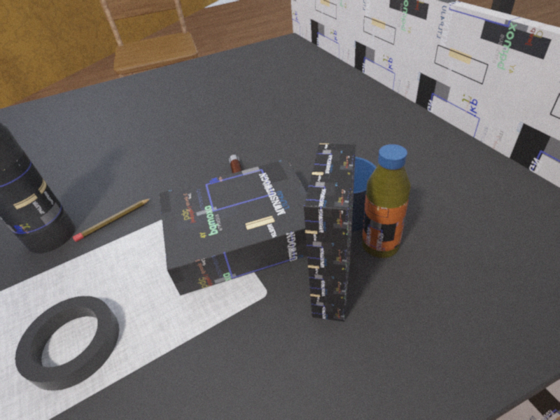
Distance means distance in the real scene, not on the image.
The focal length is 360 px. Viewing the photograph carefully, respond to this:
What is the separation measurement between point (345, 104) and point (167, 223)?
1.655 ft

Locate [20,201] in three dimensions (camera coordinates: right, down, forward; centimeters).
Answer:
(-36.2, -1.1, 50.4)

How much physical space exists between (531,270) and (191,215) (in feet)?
1.480

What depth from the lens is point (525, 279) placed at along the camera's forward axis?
1.468 feet

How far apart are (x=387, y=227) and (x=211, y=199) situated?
25.1cm

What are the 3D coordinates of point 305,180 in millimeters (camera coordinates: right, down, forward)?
(45, -52, 632)

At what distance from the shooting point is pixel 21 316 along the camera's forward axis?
483 millimetres

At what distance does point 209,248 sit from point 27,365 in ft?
0.776

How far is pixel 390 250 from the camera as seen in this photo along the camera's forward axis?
1.585 ft

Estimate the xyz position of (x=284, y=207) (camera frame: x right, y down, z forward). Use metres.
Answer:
(0.006, -0.003, 0.503)

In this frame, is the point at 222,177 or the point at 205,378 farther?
the point at 222,177

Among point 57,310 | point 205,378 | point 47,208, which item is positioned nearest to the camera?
point 205,378

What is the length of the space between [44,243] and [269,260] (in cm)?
35.5

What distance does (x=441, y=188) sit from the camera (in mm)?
582

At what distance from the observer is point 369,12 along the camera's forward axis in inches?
32.30

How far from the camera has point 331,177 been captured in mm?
337

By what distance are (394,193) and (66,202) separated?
1.870 feet

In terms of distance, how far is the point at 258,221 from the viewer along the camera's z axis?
48.8 cm

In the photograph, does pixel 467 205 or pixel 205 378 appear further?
pixel 467 205

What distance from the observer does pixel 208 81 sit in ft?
3.225

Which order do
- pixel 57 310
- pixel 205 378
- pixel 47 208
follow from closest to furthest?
pixel 205 378, pixel 57 310, pixel 47 208

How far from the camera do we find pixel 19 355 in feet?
1.362

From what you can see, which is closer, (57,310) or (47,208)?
(57,310)
